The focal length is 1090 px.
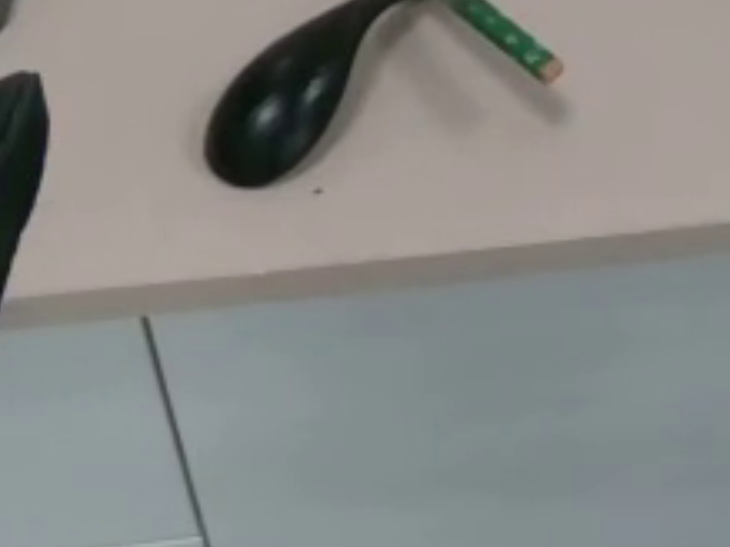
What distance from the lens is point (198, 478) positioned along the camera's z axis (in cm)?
46.4

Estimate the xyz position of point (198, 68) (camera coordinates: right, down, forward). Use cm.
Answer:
(-6.0, -7.4, 38.8)

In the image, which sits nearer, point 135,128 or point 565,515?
point 135,128

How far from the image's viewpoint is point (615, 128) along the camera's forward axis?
36.8cm

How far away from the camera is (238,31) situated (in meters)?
0.400

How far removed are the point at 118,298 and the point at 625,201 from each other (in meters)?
0.161

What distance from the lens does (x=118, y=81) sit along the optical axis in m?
0.383

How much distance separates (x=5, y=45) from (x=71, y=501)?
193mm

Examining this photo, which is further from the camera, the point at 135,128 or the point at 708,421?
the point at 708,421

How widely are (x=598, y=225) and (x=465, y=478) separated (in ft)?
0.630

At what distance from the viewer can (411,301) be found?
1.200 feet

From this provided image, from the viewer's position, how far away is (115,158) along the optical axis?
0.362 metres

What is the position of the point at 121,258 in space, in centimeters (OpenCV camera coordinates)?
(-7.5, -0.5, 33.6)

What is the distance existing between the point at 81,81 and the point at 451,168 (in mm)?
136

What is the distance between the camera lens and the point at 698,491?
0.556 meters

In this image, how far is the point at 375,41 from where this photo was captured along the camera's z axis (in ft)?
1.297

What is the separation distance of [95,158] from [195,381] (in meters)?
0.088

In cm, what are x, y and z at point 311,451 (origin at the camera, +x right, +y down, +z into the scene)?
(-2.2, 7.2, 45.5)

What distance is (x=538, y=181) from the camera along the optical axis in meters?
0.353

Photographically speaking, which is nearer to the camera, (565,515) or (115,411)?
(115,411)

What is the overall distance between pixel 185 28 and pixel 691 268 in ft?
0.665
